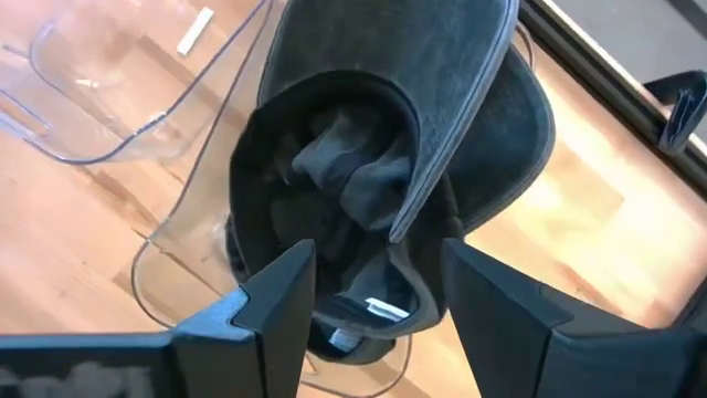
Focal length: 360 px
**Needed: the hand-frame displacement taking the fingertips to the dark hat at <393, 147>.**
0.7 inches to the right, 0.1 inches up, 5.9 inches forward

